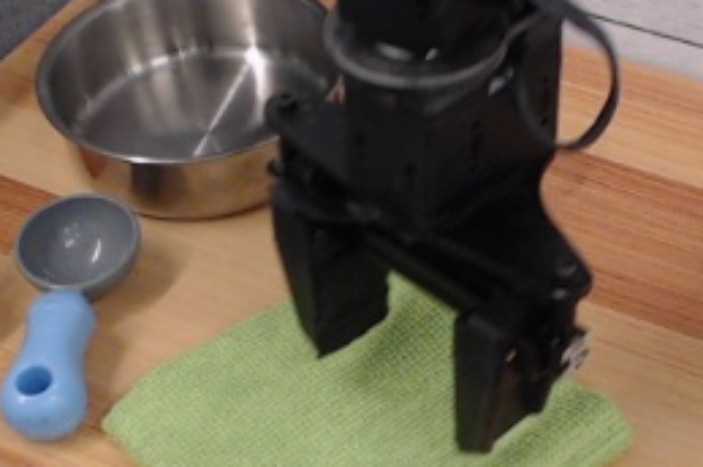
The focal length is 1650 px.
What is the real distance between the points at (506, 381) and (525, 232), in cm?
3.6
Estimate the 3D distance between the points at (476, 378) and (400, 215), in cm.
4.3
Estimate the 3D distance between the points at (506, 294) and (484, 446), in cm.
4.7
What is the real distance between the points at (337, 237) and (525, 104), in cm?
6.8
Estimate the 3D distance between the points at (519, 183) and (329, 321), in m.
0.075
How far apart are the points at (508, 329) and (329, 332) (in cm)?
7.9
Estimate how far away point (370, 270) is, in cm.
44.1
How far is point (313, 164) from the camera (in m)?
0.416
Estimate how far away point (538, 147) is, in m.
0.399
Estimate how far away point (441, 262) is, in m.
0.400
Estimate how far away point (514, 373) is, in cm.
39.0
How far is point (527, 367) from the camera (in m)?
0.394
